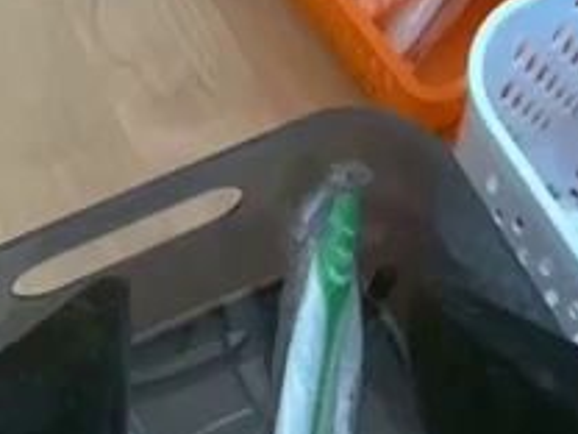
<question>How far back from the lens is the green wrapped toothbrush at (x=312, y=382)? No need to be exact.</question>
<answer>Relative to the camera, the green wrapped toothbrush at (x=312, y=382) sits at a depth of 0.22 metres.</answer>
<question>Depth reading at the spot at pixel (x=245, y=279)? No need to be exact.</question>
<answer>From where the picture was taken, the spot at pixel (x=245, y=279) is about 0.25 metres away.</answer>
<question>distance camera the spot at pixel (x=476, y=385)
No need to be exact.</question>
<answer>Along the camera's viewing axis, the spot at pixel (x=476, y=385) is 0.09 metres out.</answer>
